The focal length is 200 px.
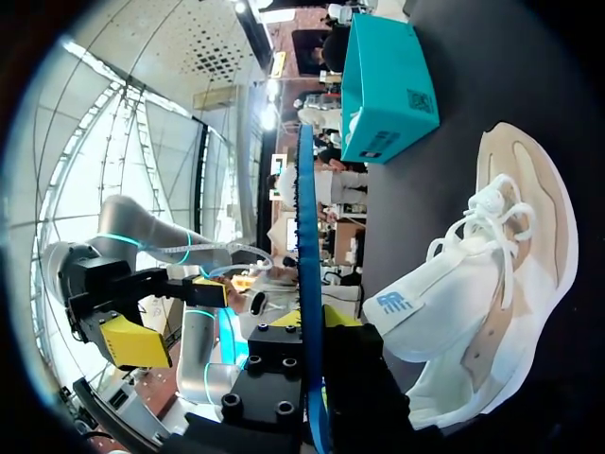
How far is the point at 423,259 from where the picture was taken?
1.112 feet

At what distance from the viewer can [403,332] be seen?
8.4 cm

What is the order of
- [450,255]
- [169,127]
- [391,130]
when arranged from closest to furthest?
[450,255], [391,130], [169,127]

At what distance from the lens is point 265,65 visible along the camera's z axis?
453.9 cm

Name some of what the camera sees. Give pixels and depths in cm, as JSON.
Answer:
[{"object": "white sneaker", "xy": [473, 284], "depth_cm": 8.3}]

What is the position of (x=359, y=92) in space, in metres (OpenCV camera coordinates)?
(0.155, -0.505, 0.574)

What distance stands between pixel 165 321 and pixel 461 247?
5924mm

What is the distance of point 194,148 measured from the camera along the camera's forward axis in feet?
16.560

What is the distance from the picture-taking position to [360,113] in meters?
0.279

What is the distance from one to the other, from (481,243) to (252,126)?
23.590 ft

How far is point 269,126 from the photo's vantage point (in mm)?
6375

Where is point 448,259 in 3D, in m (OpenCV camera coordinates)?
(0.085, 0.017, 0.107)

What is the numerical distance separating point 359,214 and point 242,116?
17.155 feet

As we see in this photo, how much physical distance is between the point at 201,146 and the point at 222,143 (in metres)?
0.761

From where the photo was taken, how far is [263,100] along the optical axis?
5487mm

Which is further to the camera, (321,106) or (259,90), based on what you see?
(259,90)

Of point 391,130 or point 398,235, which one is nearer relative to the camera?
point 391,130

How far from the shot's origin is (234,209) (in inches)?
266.95
